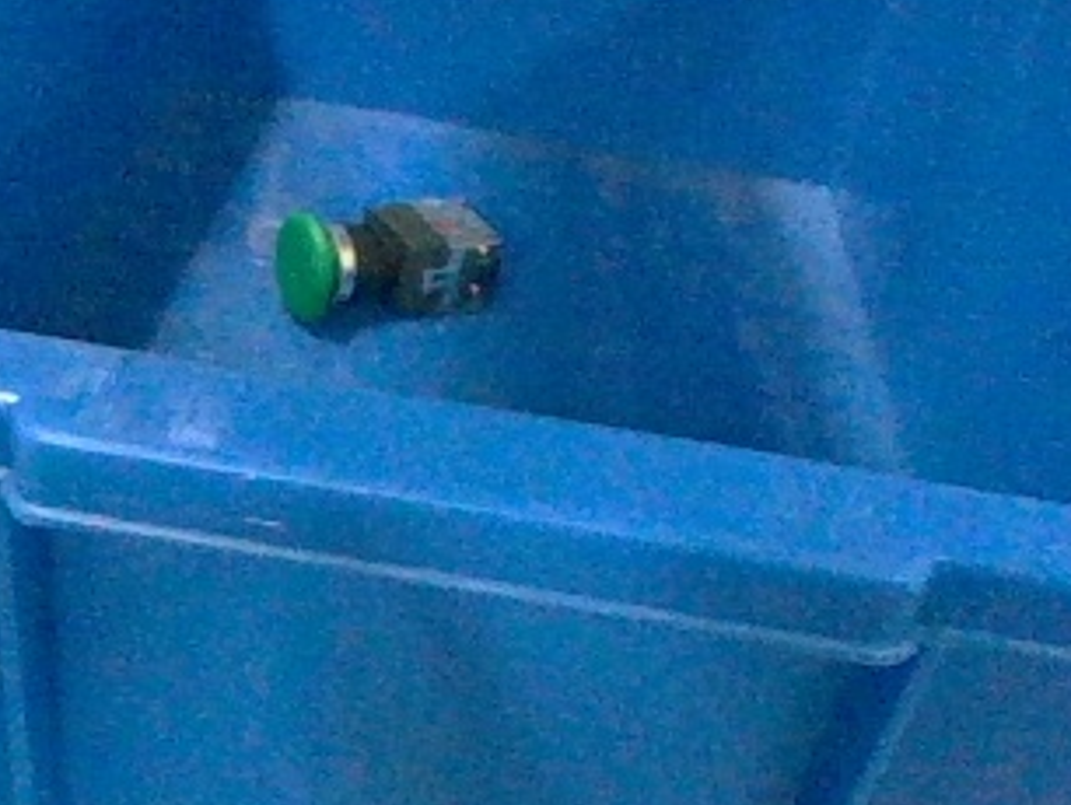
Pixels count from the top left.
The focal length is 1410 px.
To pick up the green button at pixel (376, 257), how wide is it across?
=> 43 mm
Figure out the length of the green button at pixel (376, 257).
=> 82 mm
